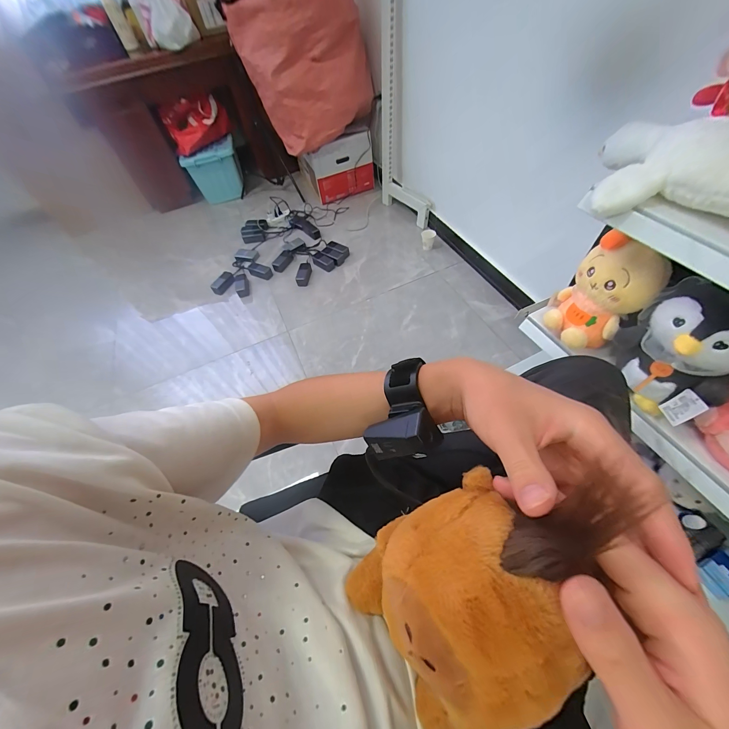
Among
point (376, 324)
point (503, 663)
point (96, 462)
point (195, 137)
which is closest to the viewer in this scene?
point (503, 663)

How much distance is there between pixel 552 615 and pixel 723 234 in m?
0.576

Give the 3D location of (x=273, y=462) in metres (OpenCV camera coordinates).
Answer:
(-0.336, 0.362, 1.134)

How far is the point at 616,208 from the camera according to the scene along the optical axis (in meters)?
0.478

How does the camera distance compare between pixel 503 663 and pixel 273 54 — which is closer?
pixel 503 663

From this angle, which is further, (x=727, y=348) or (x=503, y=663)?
(x=727, y=348)

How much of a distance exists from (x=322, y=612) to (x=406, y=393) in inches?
8.50

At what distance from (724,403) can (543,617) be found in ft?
2.074

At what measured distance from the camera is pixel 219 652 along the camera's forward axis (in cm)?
21.6

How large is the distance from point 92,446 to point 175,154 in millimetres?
2669

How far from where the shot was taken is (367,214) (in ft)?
6.707

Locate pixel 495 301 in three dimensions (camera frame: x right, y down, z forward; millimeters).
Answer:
(652, -316, 1535)

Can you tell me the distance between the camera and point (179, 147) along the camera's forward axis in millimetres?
2050

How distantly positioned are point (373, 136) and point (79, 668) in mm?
2577

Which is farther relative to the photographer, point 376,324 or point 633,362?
point 376,324

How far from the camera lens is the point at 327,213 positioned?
2.024 m

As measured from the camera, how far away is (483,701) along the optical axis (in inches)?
5.57

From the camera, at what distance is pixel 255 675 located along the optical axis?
0.230 m

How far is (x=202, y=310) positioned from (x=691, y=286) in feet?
6.334

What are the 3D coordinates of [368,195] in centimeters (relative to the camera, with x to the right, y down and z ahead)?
(2.6, -116.4, 211.2)

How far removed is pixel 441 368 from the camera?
27.8cm

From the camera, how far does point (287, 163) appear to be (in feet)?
7.656

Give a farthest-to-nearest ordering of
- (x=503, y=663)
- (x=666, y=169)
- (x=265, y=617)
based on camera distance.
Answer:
(x=666, y=169) > (x=265, y=617) > (x=503, y=663)
